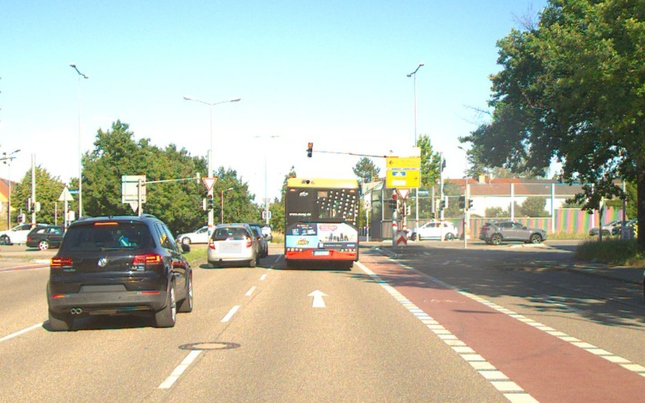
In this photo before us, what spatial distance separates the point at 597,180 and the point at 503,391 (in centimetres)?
3304

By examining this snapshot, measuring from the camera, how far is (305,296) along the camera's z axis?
21.1m

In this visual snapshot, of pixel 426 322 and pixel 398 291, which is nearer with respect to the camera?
pixel 426 322

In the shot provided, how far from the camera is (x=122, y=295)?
13.5 m

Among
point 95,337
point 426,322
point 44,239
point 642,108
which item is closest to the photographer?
point 95,337

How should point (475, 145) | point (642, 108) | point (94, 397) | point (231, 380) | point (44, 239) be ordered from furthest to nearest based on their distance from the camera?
point (44, 239) → point (475, 145) → point (642, 108) → point (231, 380) → point (94, 397)

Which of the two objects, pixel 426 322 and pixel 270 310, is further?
pixel 270 310

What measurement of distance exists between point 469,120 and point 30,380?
29.2 m

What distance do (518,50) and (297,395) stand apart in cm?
3000

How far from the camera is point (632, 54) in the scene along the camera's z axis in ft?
68.8

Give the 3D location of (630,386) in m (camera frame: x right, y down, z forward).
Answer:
(3.06, 1.75, 9.31)

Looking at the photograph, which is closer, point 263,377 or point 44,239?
point 263,377

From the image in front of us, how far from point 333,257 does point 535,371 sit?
2201 centimetres

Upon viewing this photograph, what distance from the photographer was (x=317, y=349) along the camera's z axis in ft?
38.8

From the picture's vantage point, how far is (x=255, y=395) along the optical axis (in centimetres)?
864

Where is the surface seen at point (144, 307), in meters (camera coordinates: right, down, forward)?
(-2.56, 1.45, 13.65)

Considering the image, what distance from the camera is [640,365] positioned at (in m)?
10.8

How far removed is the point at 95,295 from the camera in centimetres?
1344

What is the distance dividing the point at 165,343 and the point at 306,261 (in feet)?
68.8

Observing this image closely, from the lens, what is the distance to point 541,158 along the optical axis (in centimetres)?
3875

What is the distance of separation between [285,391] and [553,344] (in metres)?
5.20

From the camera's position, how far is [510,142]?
36240 millimetres

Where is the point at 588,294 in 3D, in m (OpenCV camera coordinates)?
(6.52, 2.17, 22.95)
